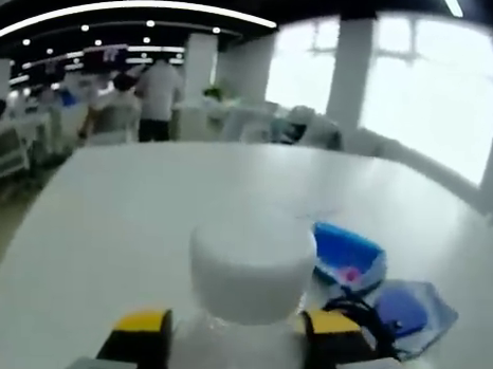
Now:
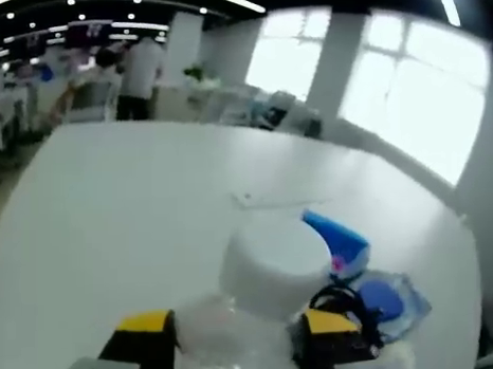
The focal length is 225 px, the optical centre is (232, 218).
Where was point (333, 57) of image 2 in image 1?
[347, 66]
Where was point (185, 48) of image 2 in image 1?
[203, 68]
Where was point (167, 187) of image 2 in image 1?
[181, 205]
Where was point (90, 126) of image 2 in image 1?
[109, 148]
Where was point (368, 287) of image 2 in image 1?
[387, 299]
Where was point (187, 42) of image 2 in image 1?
[204, 63]
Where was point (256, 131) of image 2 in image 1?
[276, 147]
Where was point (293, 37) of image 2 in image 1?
[306, 50]
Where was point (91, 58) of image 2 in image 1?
[110, 83]
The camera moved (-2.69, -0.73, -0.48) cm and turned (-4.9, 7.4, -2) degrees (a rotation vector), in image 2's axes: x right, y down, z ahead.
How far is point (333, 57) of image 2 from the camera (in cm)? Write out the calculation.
In image 1: (347, 66)
Lens distortion: too large to triangulate
Estimated depth ≈ 230.7 cm
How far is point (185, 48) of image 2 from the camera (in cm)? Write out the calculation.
In image 1: (203, 68)
Lens distortion: too large to triangulate
Estimated depth ≈ 414.4 cm
